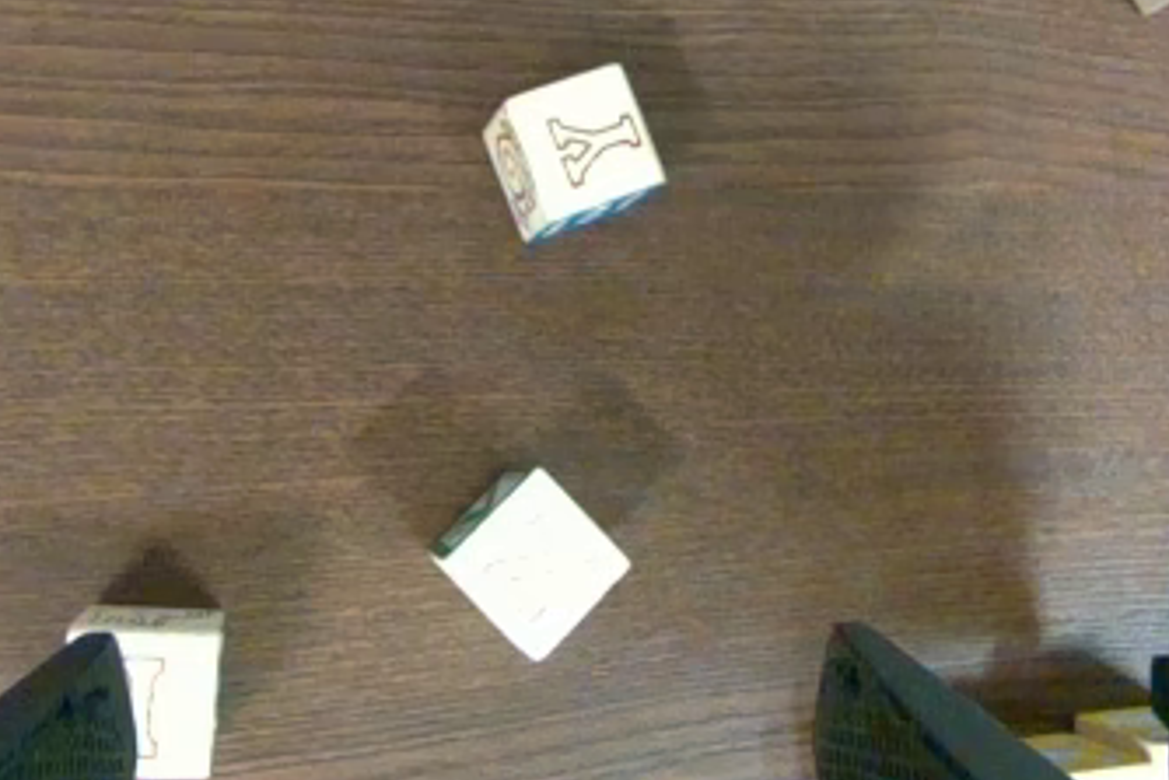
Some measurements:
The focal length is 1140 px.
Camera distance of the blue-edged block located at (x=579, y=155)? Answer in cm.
26.0
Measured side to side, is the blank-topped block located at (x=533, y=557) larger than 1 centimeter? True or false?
True
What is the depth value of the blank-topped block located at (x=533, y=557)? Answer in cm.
24.6
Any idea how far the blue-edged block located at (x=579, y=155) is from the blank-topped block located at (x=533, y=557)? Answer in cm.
9.1
